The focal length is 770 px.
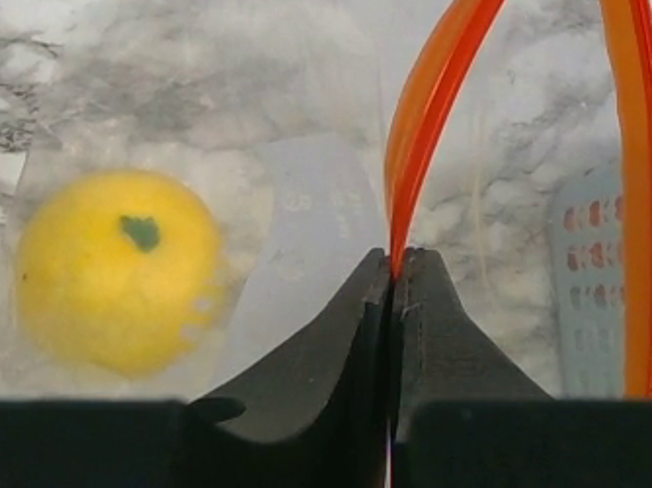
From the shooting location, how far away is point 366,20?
402 millimetres

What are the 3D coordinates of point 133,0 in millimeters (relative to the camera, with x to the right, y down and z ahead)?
(-90, -115, 368)

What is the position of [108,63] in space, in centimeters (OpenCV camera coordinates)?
(-9.9, -8.3, 36.1)

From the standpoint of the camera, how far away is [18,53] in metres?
0.348

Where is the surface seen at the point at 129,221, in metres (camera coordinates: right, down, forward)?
(-0.070, -0.009, 0.290)

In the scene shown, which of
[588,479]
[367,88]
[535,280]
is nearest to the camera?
[588,479]

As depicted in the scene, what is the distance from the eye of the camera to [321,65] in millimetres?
394

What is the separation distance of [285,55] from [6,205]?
0.478 feet

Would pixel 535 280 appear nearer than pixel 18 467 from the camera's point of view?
No

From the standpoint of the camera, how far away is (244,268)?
37.6cm

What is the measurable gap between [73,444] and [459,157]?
0.407m

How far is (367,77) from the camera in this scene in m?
0.398

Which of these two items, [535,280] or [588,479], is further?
[535,280]

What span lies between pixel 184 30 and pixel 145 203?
119 mm

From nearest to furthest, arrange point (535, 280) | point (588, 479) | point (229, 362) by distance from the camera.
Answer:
point (588, 479)
point (229, 362)
point (535, 280)

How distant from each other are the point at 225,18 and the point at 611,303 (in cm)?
24.4

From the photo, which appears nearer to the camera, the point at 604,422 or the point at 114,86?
the point at 604,422

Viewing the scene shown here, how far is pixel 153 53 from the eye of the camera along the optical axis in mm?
369

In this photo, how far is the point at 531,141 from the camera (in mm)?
448

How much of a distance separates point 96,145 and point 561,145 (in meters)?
0.267

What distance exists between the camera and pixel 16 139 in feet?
1.130

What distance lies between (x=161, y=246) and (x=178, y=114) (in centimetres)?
10.2

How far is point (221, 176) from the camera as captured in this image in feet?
1.233
